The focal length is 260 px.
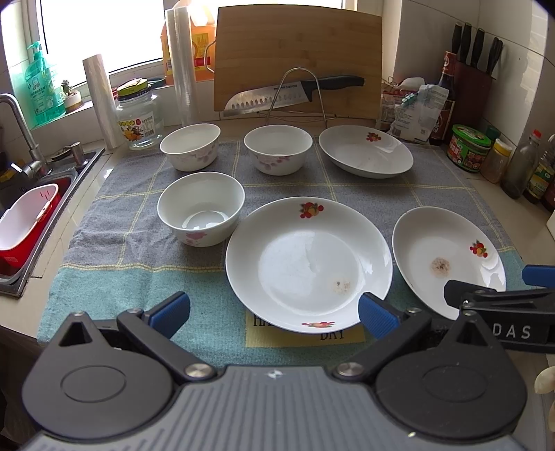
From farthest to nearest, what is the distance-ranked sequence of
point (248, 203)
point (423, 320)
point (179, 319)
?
point (248, 203)
point (179, 319)
point (423, 320)

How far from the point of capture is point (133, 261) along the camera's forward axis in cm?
30.2

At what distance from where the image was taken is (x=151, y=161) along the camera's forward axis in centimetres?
47.3

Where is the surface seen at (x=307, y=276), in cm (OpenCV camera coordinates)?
(3.6, 4.9, 29.0)

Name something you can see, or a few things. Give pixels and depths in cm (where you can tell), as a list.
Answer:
- grey-green towel (114, 250): 32.1 cm
- wire rack (318, 88)
- cutting board (298, 56): 44.0 cm
- sink (71, 170): 48.7 cm

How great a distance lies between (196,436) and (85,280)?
13.90 inches

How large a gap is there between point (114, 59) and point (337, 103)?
0.680 meters

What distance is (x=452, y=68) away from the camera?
1.289 ft

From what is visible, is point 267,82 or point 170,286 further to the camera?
point 267,82

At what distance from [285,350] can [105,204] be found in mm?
381

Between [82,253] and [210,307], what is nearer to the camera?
[210,307]

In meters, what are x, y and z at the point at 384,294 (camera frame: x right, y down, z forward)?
(0.110, 0.062, 0.241)

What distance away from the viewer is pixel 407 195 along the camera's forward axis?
39.6cm

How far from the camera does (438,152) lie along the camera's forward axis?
501 mm

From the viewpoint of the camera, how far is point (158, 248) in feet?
1.070

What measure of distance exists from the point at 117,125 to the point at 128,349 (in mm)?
616

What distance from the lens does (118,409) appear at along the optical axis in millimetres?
39

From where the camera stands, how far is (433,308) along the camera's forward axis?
239 mm
